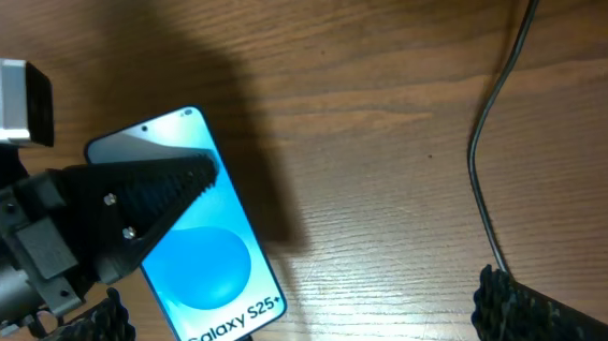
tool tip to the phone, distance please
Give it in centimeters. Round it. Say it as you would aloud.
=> Fourteen centimetres
